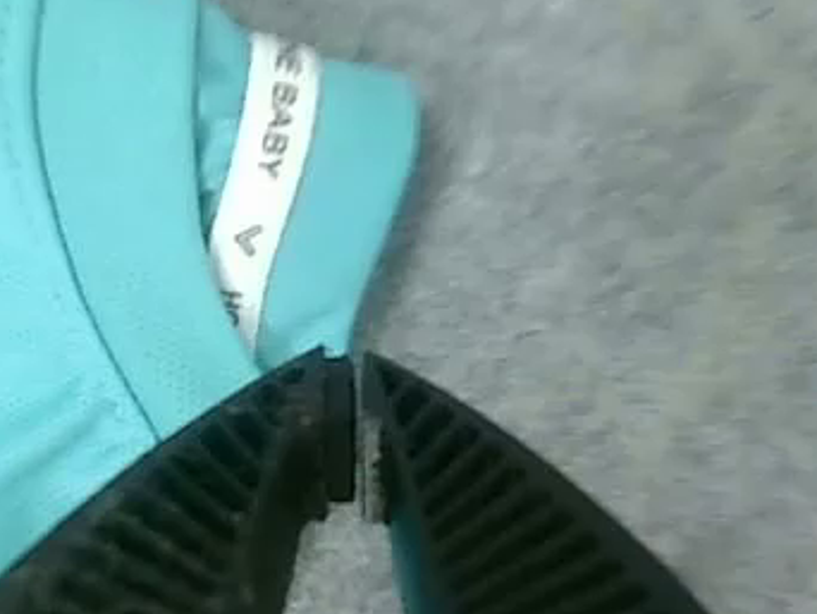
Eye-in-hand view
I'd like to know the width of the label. It measures about 1.1 centimetres.
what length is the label 4.1 centimetres.
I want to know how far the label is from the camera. It's roughly 15.8 centimetres from the lens.
